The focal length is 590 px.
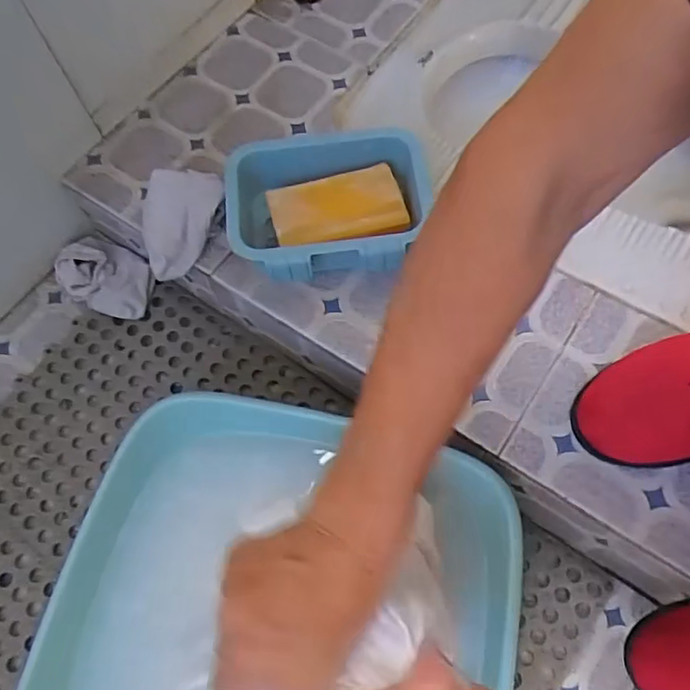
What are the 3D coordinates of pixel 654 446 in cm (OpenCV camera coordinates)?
(22.8, 7.5, 43.8)

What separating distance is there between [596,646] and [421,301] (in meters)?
0.389

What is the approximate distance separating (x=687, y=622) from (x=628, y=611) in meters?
0.105

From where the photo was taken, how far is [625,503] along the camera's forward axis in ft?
1.465

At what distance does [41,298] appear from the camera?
0.638m

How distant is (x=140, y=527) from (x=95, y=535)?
0.033 m

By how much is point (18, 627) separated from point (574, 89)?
1.916 feet

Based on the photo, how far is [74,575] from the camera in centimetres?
44.7

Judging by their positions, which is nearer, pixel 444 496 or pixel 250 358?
pixel 444 496

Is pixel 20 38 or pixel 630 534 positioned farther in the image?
pixel 20 38

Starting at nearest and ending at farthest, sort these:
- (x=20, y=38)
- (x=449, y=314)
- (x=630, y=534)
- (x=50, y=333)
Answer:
(x=449, y=314) → (x=630, y=534) → (x=20, y=38) → (x=50, y=333)

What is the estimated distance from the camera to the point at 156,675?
17.12 inches

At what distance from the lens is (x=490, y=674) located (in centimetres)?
42.5

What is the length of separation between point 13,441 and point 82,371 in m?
0.090

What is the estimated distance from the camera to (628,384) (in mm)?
450

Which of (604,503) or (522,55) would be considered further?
(522,55)

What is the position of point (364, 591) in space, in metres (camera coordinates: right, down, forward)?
(0.010, 0.129, 0.311)

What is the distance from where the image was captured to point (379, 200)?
1.711 ft

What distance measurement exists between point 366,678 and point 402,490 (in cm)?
10.5

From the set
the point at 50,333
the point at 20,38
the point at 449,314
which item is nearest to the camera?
the point at 449,314

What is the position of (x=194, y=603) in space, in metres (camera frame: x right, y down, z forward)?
(-0.117, 0.201, 0.463)

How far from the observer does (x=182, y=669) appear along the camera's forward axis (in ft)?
1.443

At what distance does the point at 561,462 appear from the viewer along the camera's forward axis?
1.516 ft
